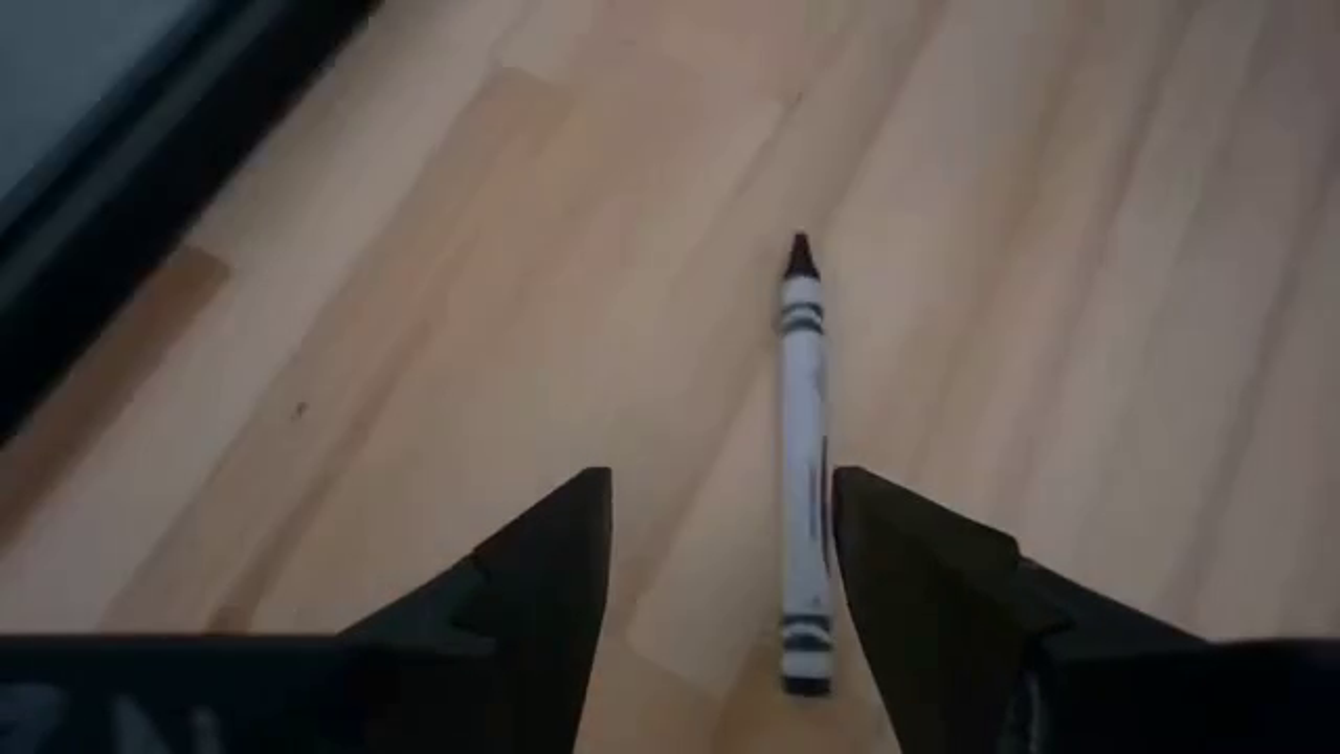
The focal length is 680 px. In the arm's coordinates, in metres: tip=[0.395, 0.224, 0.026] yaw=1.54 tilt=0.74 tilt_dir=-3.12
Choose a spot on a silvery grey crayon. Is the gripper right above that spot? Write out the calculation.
Silvery grey crayon: at (807, 600)
Spot straight below the gripper: (733, 526)
Offset right in the picture ≈ 0.013 m
Offset up in the picture ≈ -0.014 m
Picture right, in the arm's axes = (cos(yaw), sin(yaw)) = (cos(1.54), sin(1.54)) = (0.031, 1.000)
Picture up, in the arm's axes = (-sin(yaw), cos(yaw)) = (-1.000, 0.031)
Move = offset right × picture right + offset up × picture up = 0.013 × (0.031, 1.000) + (-0.014) × (-1.000, 0.031) = (0.014, 0.013) m
New position = tip + move = (0.395, 0.224) + (0.014, 0.013) = (0.409, 0.237) m
Distance to move = √(0.014² + 0.013²) = 0.019 m
Lined up (within 0.02 m)? 0.019 < 0.02, so yes
